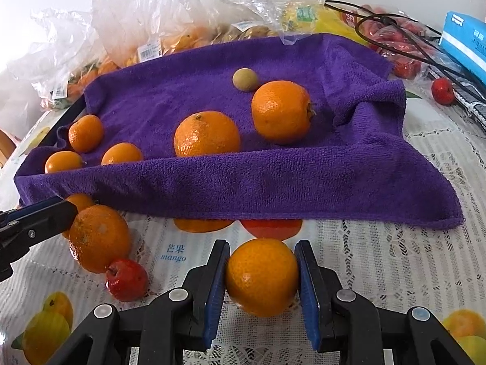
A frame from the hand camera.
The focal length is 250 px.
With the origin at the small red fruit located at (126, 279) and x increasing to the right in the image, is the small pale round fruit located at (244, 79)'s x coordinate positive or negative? positive
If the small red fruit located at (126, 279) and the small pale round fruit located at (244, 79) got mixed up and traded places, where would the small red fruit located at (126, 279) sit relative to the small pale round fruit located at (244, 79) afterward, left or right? right
